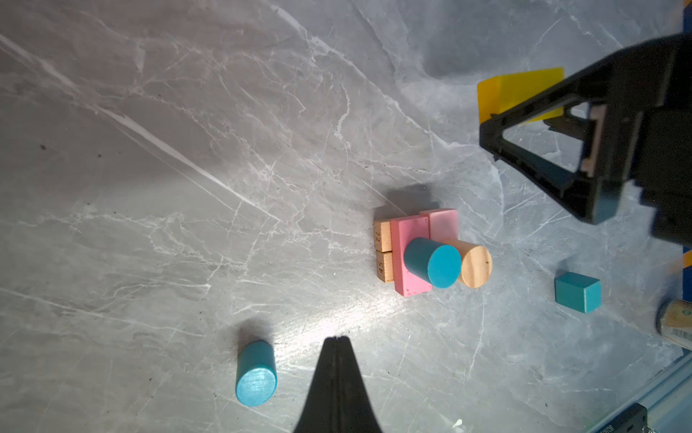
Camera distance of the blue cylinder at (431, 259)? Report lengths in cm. 17.0 cm
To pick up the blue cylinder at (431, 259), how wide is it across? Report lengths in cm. 2.8 cm
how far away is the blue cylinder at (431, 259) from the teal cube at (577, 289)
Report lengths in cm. 24.6 cm
